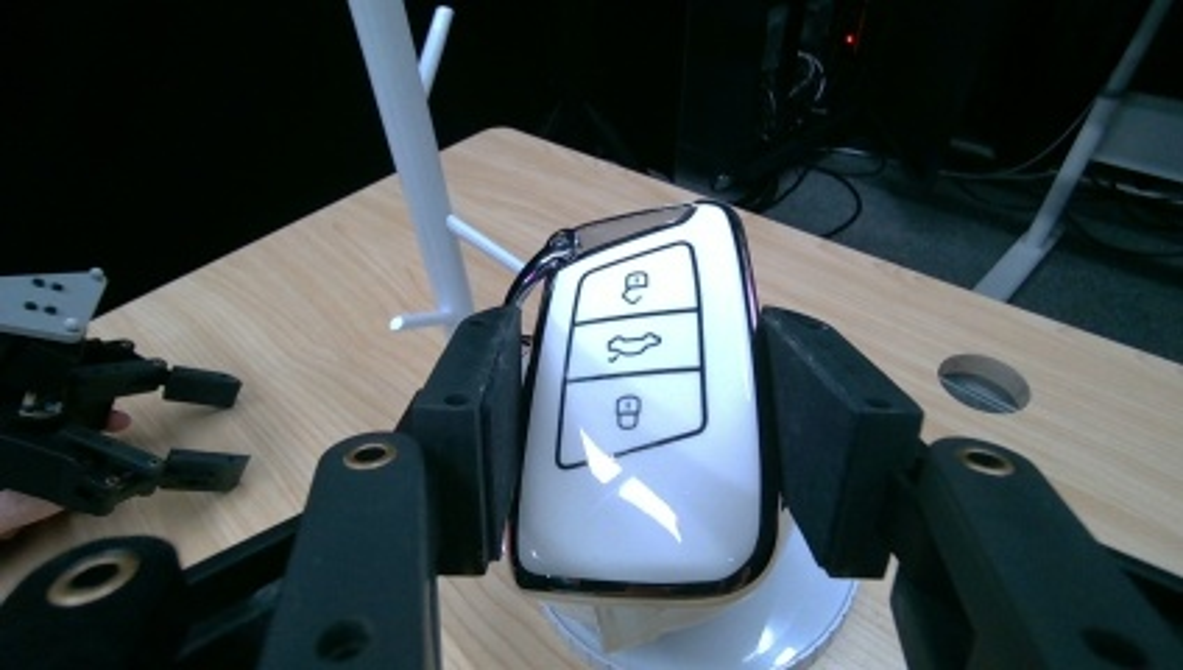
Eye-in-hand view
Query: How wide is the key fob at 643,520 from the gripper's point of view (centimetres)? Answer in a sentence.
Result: The span of the key fob at 643,520 from edge to edge is 3.9cm.
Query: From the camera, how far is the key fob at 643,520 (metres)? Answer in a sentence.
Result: The z-distance from the camera to the key fob at 643,520 is 0.089m.
